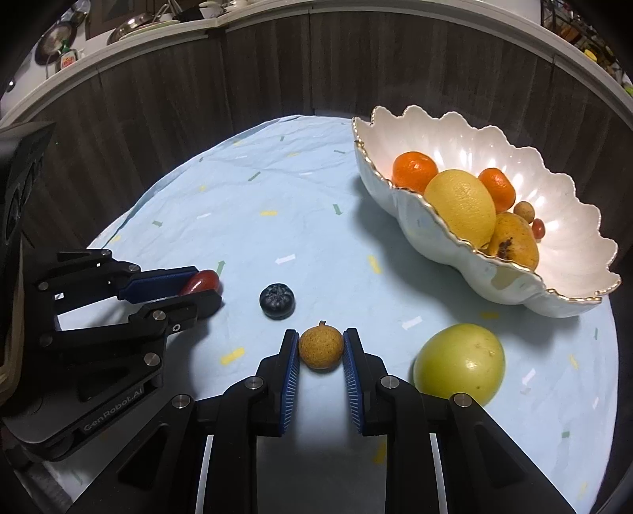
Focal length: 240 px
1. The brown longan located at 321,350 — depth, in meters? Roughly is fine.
I'd say 0.11 m.
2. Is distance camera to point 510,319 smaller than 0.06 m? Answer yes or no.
no
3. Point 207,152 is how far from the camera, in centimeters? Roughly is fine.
28 cm, roughly.
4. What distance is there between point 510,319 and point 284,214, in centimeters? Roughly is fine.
Roughly 20 cm in a straight line.
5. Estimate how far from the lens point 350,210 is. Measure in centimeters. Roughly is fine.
Estimated at 21 cm.
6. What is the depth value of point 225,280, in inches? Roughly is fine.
6 in.
